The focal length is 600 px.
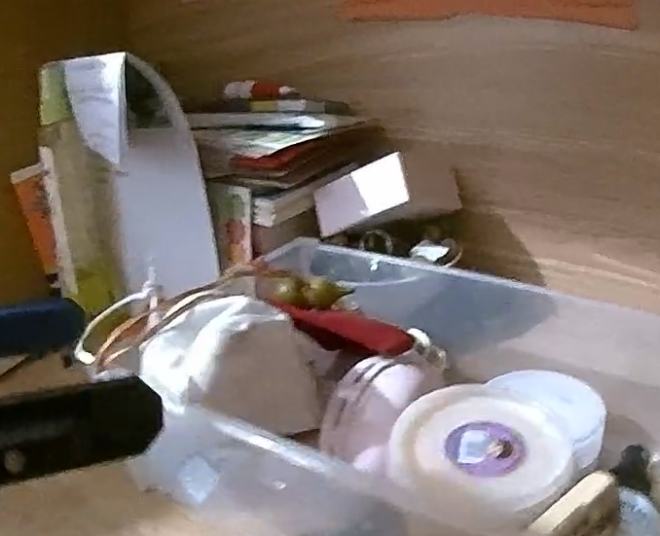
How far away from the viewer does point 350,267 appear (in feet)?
1.187

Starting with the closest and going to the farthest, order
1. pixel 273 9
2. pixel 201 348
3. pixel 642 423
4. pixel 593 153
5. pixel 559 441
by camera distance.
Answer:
pixel 559 441, pixel 201 348, pixel 642 423, pixel 593 153, pixel 273 9

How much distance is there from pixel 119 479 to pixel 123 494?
0.014 m

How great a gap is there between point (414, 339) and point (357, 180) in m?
0.131

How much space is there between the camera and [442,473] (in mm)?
191

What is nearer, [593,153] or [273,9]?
[593,153]

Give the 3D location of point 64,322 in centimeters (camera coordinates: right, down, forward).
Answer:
(-9.9, 1.5, 20.8)

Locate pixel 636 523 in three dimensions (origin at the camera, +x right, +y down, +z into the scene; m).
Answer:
(0.107, 0.089, 0.179)

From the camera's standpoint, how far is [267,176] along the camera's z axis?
39.1cm

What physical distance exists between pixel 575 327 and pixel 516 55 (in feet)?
0.629

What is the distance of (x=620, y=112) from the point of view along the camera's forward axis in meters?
0.337

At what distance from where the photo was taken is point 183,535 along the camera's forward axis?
0.866 ft

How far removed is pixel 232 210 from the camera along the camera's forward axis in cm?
40.9

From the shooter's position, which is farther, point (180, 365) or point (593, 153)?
point (593, 153)

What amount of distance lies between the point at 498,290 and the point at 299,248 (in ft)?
0.424

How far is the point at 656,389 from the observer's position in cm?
26.4

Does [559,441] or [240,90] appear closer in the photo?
[559,441]

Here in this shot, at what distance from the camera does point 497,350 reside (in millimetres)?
318

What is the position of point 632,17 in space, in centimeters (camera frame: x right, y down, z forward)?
(16.8, -16.3, 31.2)

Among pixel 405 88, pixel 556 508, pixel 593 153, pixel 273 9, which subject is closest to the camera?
pixel 556 508

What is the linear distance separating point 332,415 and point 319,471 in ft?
0.178

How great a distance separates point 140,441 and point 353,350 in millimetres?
161

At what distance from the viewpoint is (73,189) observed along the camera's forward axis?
0.443 metres
